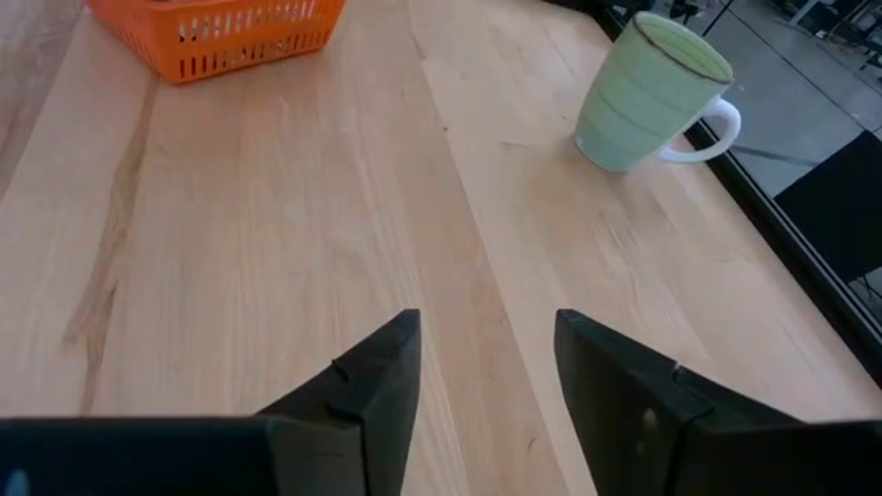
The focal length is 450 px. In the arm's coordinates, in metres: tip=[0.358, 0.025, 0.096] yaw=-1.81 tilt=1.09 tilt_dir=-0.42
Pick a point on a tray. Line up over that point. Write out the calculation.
Tray: at (222, 35)
Where the gripper would land: (389, 452)
Error right in the image: about -0.128 m
Error up in the image: about 0.212 m
Image right, in the arm's axes = (cos(yaw), sin(yaw)) = (cos(-1.81), sin(-1.81)) = (-0.237, -0.972)
Image up, in the arm's axes = (-sin(yaw), cos(yaw)) = (0.972, -0.237)
Move = error right * image right + error up * image up = -0.128 * (-0.237, -0.972) + 0.212 * (0.972, -0.237) = (0.236, 0.074) m
Goal = tip + move = (0.358, 0.025) + (0.236, 0.074) = (0.594, 0.099) m
Distance to move = sqrt(0.236^2 + 0.074^2) = 0.247 m
Lined up before the move (within 0.02 m)? 0.247 >= 0.02, so no
